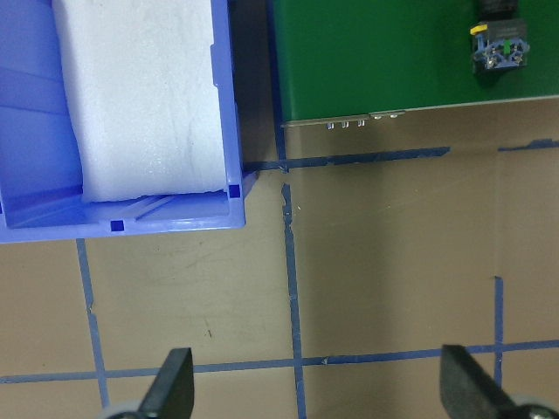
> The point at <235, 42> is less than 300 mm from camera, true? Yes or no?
no
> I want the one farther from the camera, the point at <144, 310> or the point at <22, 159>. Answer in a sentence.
It's the point at <144, 310>.
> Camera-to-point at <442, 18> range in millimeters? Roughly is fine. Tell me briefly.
Around 355 mm.
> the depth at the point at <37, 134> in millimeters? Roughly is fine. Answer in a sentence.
I'd estimate 369 mm.
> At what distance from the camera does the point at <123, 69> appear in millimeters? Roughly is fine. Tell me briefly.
Looks like 405 mm.
